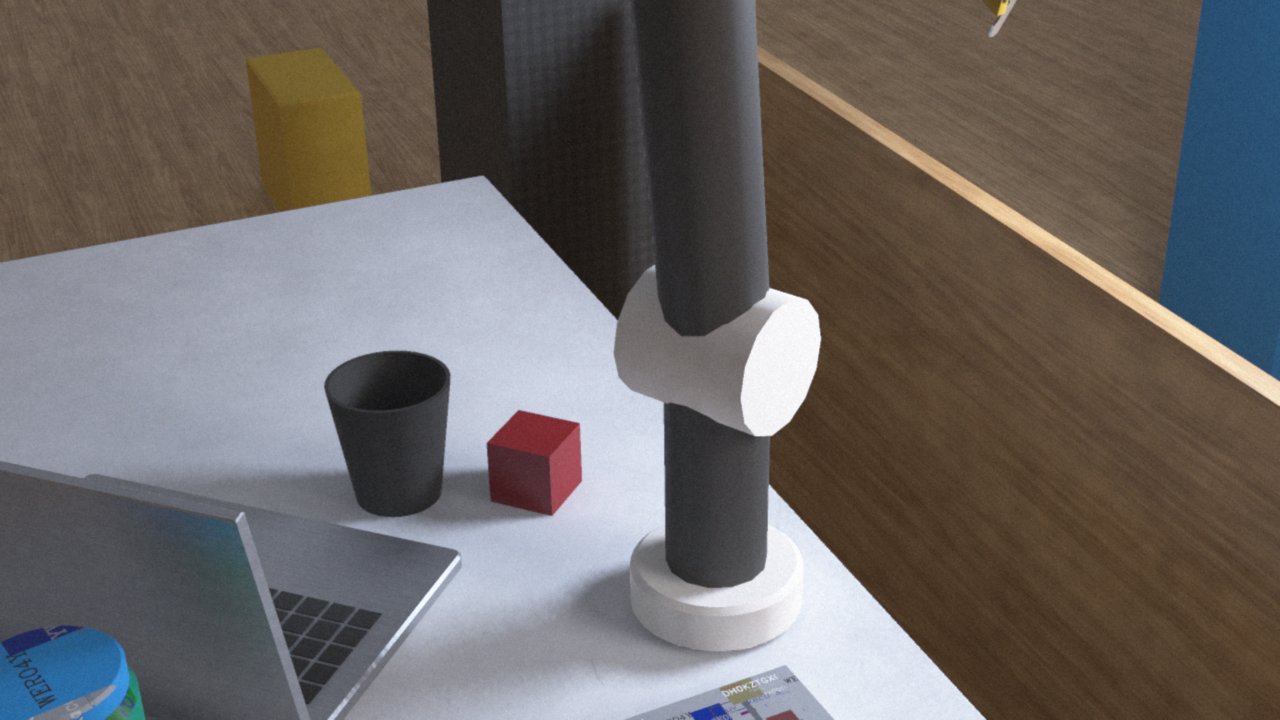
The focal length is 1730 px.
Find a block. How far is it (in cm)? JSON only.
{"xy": [534, 462], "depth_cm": 120.0}
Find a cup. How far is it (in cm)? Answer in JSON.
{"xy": [395, 439], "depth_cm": 117.6}
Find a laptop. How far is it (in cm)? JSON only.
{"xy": [213, 593], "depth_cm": 92.6}
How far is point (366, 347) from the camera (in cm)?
143.8
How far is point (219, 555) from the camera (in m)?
0.902
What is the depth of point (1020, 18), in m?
4.083
